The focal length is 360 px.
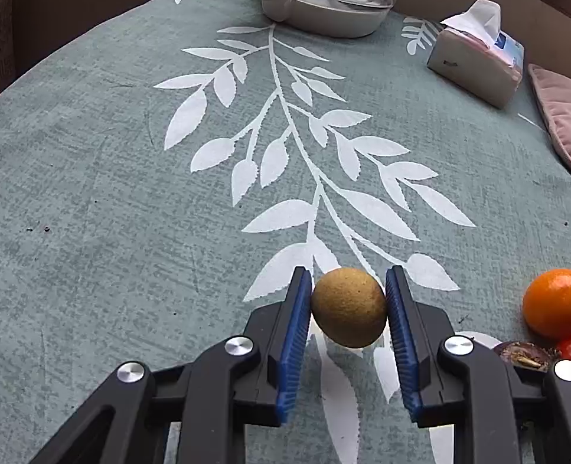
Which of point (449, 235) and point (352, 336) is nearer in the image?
point (352, 336)

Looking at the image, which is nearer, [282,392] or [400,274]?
[282,392]

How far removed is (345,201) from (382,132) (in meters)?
0.071

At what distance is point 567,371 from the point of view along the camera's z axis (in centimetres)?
6.0

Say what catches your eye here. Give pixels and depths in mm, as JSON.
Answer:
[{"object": "tan round fruit", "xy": [349, 307], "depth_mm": 112}, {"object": "leaf-patterned tablecloth", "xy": [116, 179], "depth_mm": 162}]

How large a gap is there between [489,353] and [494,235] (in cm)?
14.0

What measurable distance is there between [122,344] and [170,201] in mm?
69

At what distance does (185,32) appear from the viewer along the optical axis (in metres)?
0.251

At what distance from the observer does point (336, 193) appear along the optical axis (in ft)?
0.613

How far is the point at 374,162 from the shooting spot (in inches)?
8.18

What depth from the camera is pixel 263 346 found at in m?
0.089

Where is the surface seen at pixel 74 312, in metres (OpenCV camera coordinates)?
(-0.082, 0.033, 0.122)

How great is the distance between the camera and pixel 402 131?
0.229 metres

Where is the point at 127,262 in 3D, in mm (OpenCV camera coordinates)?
(-65, 14, 140)

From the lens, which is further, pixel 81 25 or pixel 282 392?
pixel 81 25

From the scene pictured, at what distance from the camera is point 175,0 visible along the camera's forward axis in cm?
28.4

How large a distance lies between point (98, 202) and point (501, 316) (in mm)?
201

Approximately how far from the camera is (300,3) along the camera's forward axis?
0.297 meters
